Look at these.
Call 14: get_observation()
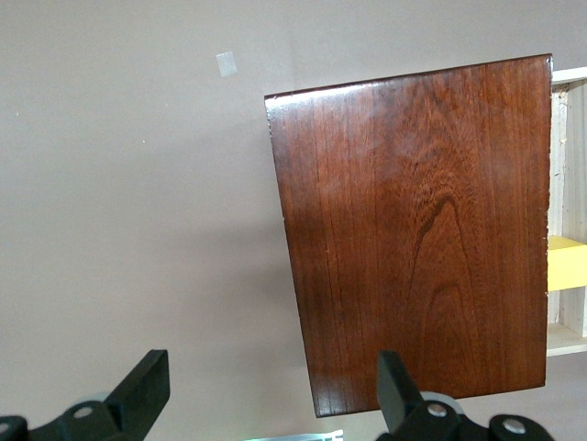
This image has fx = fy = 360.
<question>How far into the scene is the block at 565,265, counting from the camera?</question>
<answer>39.8 cm</answer>
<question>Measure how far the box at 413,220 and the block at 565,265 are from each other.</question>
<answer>20.6 cm</answer>
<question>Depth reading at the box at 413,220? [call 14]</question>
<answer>34.1 cm</answer>
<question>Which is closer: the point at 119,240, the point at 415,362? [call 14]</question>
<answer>The point at 415,362</answer>
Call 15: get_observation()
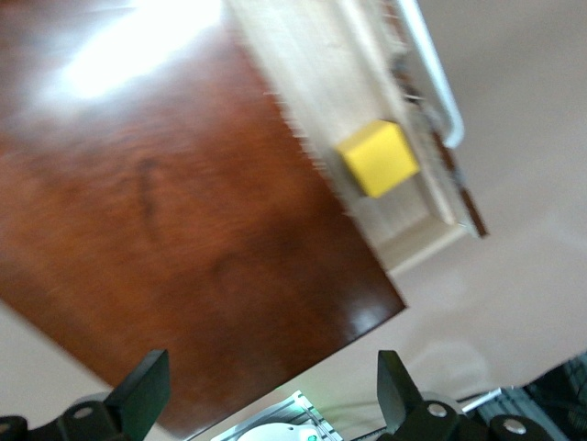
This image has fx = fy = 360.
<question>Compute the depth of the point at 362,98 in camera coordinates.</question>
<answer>33.2 cm</answer>
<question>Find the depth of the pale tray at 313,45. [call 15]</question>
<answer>31.0 cm</answer>
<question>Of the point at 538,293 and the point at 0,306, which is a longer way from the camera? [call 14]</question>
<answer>The point at 0,306</answer>
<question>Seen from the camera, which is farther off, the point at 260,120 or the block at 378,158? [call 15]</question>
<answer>The block at 378,158</answer>
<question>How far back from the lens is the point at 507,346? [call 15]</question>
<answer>65.3 cm</answer>
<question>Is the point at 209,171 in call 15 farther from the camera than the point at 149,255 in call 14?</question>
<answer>No</answer>
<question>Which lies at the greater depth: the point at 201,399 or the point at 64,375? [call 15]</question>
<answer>The point at 64,375</answer>
